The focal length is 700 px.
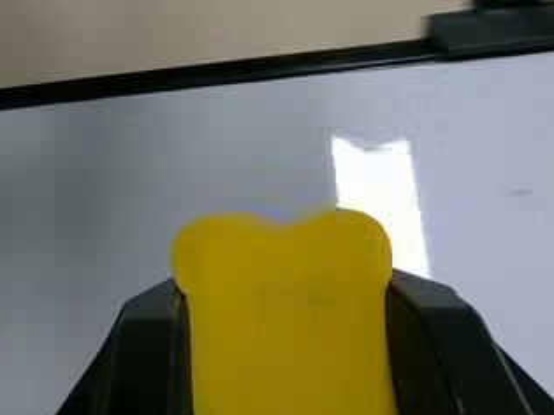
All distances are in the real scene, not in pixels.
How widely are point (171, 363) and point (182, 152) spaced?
5.1cm

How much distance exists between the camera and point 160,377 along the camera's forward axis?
74 mm

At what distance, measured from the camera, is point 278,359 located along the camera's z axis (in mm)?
85

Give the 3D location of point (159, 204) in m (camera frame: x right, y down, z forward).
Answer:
(-0.020, 0.000, 0.116)

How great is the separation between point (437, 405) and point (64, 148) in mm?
78

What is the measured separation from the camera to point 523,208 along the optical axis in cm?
11.6

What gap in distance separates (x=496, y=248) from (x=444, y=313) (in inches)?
1.39

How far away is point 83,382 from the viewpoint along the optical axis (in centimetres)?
7.5

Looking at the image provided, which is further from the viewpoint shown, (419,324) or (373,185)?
(373,185)

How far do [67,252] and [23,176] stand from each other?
16 millimetres

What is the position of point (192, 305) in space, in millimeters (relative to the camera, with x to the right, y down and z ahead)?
(-11, 13, 88)

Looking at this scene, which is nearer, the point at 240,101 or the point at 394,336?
the point at 394,336

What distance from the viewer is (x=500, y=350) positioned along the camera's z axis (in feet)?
0.252

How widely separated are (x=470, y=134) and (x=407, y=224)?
20 millimetres

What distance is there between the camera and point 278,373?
8.4 centimetres

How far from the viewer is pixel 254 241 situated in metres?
0.092

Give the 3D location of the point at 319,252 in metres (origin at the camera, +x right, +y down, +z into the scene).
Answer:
(0.005, 0.006, 0.092)

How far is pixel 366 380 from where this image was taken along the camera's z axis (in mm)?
85

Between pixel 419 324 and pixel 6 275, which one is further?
pixel 6 275

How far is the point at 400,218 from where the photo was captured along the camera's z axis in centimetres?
11.5

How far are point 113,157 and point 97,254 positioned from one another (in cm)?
1.8
